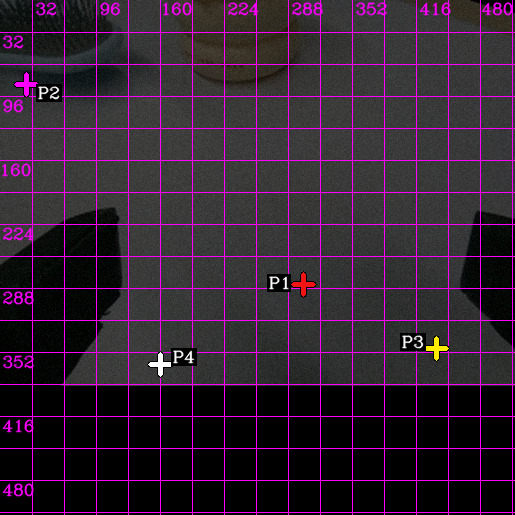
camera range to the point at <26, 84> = 30.7 cm.
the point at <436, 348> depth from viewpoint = 15.3 cm.
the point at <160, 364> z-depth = 15.6 cm.
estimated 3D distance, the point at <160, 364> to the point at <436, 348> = 12.3 cm.
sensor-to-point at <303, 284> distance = 17.5 cm.
